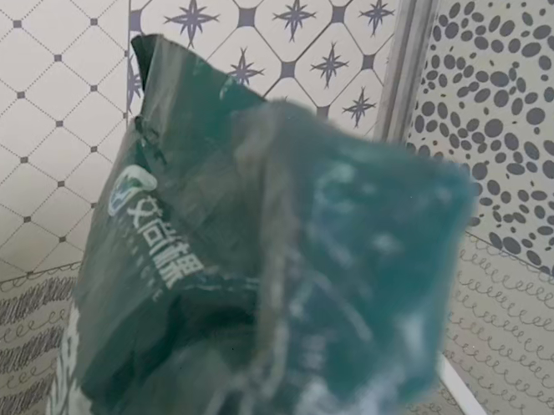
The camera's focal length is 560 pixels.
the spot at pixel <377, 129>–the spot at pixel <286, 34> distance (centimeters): 22.7
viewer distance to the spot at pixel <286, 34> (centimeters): 63.3
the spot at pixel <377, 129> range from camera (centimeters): 80.5
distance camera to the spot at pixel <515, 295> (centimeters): 73.2
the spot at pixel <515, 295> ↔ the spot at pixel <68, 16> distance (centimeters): 58.9
